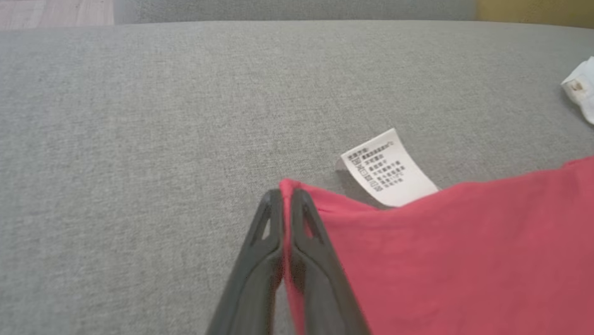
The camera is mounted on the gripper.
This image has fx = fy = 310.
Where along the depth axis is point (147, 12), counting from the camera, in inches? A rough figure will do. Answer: Depth: 14 in.
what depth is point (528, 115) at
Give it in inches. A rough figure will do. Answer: 9 in or so.
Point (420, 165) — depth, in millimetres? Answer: About 173 mm.
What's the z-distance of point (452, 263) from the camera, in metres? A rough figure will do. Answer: Estimated at 0.14 m.
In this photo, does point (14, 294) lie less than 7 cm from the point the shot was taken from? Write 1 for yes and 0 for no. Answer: 0
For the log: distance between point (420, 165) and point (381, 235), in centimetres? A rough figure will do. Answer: ~6 cm
